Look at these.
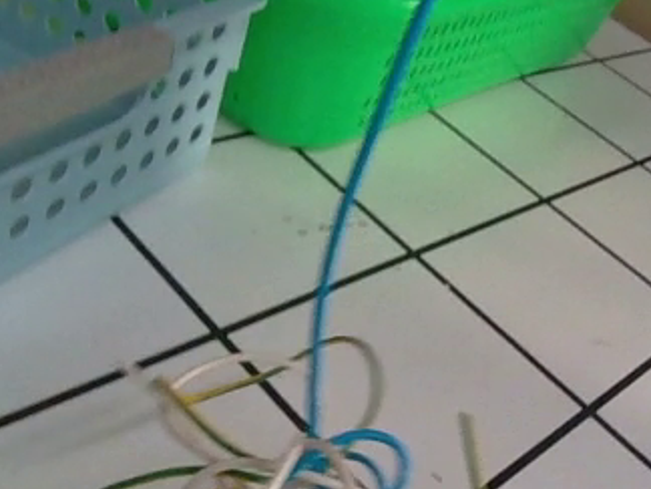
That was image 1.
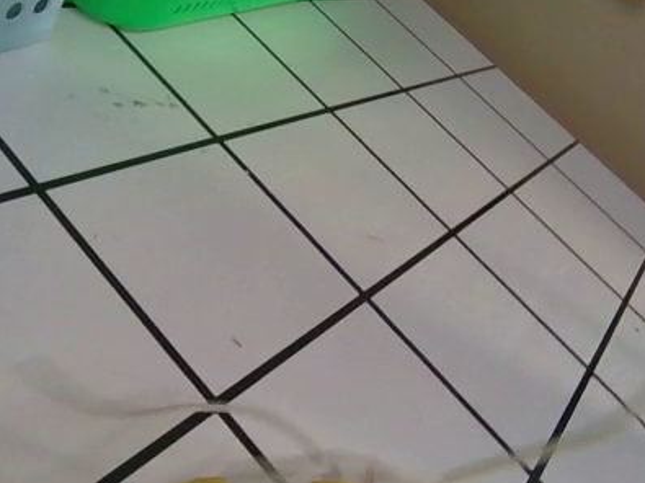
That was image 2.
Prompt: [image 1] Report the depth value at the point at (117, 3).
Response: Maybe 35 centimeters.

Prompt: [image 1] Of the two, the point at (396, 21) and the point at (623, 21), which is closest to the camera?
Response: I'd say the point at (396, 21).

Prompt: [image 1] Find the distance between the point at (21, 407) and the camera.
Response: Approximately 24 centimeters.

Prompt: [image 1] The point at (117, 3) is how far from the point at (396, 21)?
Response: Around 12 centimeters, point to point.

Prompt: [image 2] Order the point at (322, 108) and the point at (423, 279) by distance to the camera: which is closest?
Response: It looks like the point at (423, 279) is nearer.

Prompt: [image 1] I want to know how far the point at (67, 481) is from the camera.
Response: I'd say 23 centimeters.

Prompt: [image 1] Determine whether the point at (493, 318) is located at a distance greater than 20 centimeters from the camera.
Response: yep

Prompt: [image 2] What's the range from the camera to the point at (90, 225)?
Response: Its depth is about 22 centimeters.

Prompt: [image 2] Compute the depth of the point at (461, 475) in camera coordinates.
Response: Approximately 24 centimeters.

